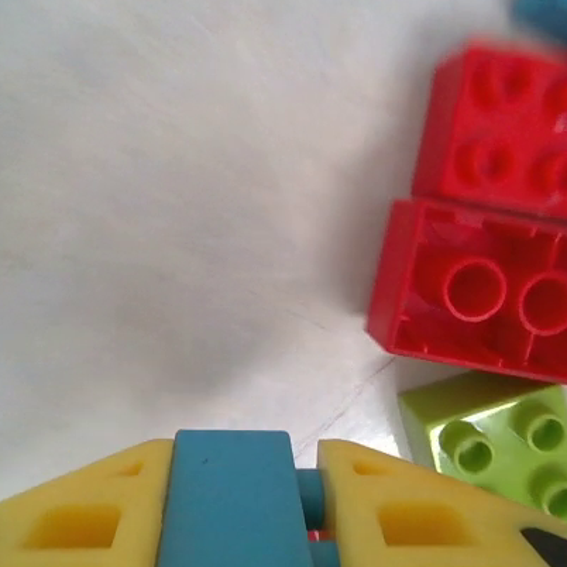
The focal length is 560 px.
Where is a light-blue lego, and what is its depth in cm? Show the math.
Pixel: (230, 531)
Edges: (164, 514), (303, 514)
Span in the image = 303 - 164 = 139 px
Physical span ≈ 1.7 cm
Distance from the camera = focal length * physical span / span in the image = 560 * 1.7 / 139 = 6.8 cm
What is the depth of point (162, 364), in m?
0.133
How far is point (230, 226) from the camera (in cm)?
12.9
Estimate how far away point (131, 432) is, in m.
0.135
